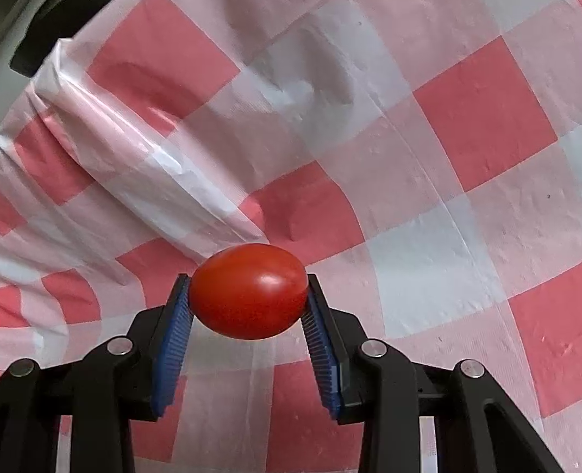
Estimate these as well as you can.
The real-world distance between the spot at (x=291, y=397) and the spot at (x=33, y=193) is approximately 20.0 cm.
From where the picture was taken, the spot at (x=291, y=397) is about 14.2 cm away.
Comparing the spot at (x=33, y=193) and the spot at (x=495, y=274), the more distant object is the spot at (x=33, y=193).
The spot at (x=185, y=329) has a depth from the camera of 10.0 cm.
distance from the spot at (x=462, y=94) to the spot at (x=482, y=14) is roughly 4.0 cm
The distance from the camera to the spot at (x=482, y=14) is 10.6 cm.
